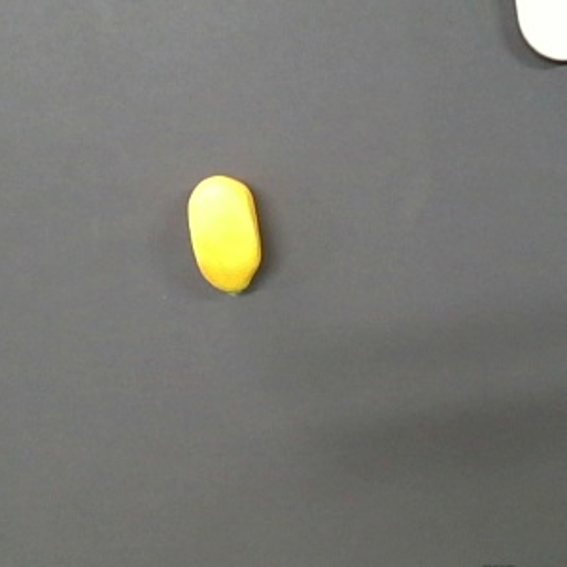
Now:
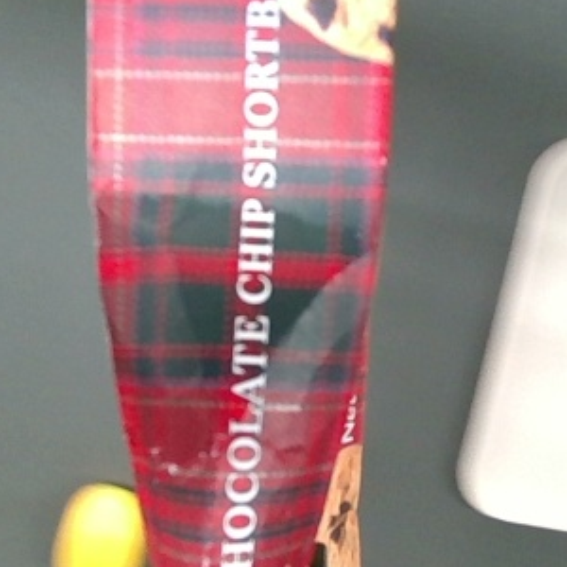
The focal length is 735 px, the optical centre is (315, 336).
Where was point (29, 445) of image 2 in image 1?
[85, 178]
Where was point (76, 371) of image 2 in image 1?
[96, 90]
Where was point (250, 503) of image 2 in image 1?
moved
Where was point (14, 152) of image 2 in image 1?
out of view
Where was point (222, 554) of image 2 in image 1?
moved
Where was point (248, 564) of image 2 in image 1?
moved
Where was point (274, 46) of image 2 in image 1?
out of view
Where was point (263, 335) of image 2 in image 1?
out of view
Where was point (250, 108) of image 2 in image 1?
out of view
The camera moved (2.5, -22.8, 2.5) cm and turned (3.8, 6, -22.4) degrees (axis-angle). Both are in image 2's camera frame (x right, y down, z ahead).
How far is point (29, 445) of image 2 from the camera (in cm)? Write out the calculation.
In image 1: (85, 178)
Lens distortion: small
Corrected for the turn = (85, 178) rotated by (-3.8, -6, 22.4) degrees = (75, 131)
Disparity in y = 131 - 445 = -314 px
Pixels from centre = 131 - 336 = -205 px
Depth = (focal length · move down - pixels from centre · move ahead) / disparity = (735 · (-22.8) - (-205) · 2.5) / (-314) = (-16758 - (-512.5)) / (-314) = -16245.5 / (-314) = 51.7 cm
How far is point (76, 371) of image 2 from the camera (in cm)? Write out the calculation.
In image 1: (96, 90)
Lens distortion: small
Corrected for the turn = (96, 90) rotated by (-3.8, -6, 22.4) degrees = (121, 56)
Disparity in y = 56 - 371 = -315 px
Pixels from centre = 56 - 336 = -280 px
Depth = (focal length · move down - pixels from centre · move ahead) / disparity = (735 · (-22.8) - (-280) · 2.5) / (-315) = (-16758 - (-700)) / (-315) = -16058 / (-315) = 51.0 cm
